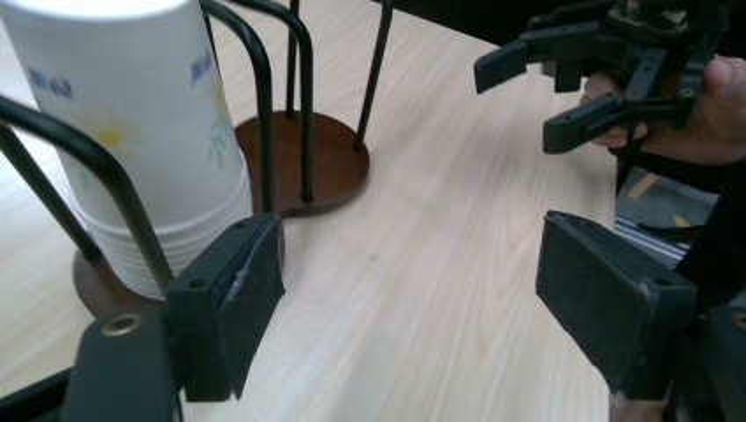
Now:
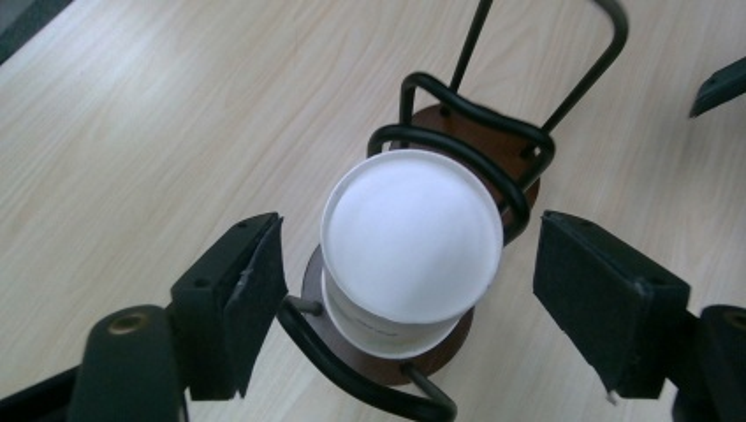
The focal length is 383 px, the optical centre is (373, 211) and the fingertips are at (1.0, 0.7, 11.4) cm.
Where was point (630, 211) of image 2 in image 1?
[456, 204]
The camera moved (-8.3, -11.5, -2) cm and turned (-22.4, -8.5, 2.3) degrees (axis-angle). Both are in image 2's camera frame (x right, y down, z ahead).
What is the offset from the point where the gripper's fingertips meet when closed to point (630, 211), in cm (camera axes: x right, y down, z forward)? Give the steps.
In image 1: (456, 204)
Lens distortion: small
Corrected for the turn = (456, 204) rotated by (22.4, 8.5, -2.3) degrees = (526, 35)
Disparity in y = 35 - 211 = -176 px
Pixels from centre = 35 - 211 = -176 px
Depth = (focal length * move down - pixels from centre * move ahead) / disparity = (383 * (-11.5) - (-176) * (-2)) / (-176) = (-4404.5 - 352) / (-176) = -4756.5 / (-176) = 27.0 cm
Right of the camera ~ 18.3 cm
Down from the camera ~ 0.0 cm
Offset = (right, down, depth) - fingertips = (18.3, 0.0, 27.0) - (1.0, 0.7, 11.4) = (17.3, -0.7, 15.6) cm
Would the fingertips close on that exact spot? no
